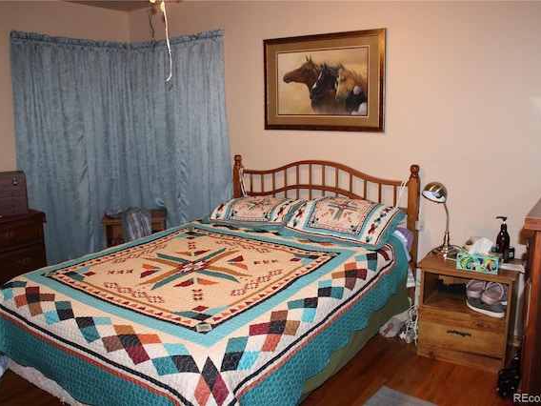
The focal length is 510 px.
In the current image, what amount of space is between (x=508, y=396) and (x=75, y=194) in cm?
352

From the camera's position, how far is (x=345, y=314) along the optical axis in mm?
2592

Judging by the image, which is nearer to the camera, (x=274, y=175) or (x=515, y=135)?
(x=515, y=135)

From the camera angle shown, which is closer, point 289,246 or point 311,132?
point 289,246

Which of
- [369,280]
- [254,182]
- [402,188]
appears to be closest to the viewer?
[369,280]

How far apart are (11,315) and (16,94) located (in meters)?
2.14

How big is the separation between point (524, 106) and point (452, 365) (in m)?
1.58

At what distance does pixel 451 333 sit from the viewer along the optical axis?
3029 mm

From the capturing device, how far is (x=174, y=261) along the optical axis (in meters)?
2.94

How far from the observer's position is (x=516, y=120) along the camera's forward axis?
120 inches

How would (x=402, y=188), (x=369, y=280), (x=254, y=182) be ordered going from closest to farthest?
(x=369, y=280), (x=402, y=188), (x=254, y=182)

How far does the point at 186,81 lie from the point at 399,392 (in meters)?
2.97

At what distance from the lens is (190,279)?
8.71 feet

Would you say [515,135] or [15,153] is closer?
[515,135]

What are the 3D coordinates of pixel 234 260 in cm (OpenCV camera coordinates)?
(-20, 33, 293)

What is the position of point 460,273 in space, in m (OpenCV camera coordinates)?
(1.09, 0.40, 2.95)

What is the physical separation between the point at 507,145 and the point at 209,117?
2301 millimetres

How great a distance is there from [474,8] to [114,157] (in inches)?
124

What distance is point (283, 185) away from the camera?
4059 mm

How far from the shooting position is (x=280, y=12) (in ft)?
12.6

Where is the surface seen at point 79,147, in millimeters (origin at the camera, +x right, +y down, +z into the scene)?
(-1622, -473, 4355)

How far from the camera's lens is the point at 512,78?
303 cm

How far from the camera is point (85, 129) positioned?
4.40 m
